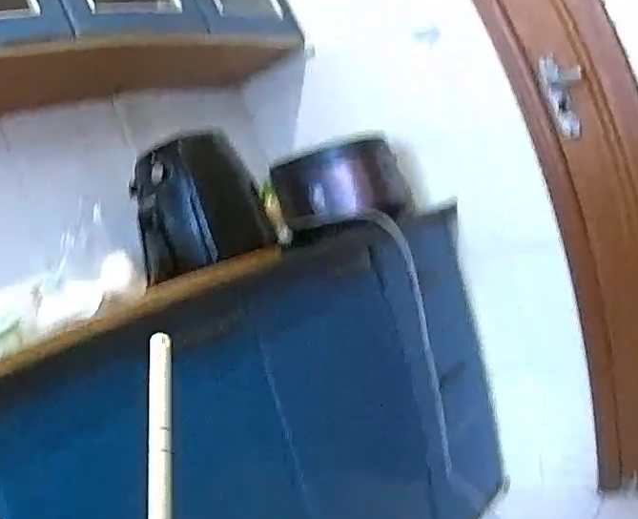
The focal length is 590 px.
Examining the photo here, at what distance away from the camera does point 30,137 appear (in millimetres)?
1220

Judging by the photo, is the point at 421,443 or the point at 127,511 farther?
the point at 421,443

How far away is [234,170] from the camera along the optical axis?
1.18 meters

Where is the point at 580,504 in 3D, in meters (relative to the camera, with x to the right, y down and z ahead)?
(0.717, 0.558, 1.330)

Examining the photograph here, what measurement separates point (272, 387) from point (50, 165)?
75.9 centimetres

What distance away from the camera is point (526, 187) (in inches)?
53.68

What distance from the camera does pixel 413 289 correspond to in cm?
128.3

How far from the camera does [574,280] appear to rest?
1.33 meters

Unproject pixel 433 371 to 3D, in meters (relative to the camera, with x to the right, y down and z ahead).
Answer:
(0.262, 0.237, 1.292)

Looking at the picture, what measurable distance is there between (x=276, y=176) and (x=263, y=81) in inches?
17.39

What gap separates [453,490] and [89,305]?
3.031 feet

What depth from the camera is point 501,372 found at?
58.88 inches

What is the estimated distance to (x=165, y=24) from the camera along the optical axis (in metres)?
1.20

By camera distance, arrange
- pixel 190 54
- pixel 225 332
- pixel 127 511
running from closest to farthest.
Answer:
pixel 127 511
pixel 225 332
pixel 190 54

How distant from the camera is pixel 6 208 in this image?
1133 mm

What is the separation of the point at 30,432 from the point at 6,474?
0.06 metres

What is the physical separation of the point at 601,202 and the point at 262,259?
829 millimetres

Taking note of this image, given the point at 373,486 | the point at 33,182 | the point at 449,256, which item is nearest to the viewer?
the point at 373,486

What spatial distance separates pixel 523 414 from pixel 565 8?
1.02 meters

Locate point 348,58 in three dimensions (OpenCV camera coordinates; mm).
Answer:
(107, -552, 1547)

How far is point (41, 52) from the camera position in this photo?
0.97 metres

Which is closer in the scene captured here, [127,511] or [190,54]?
[127,511]
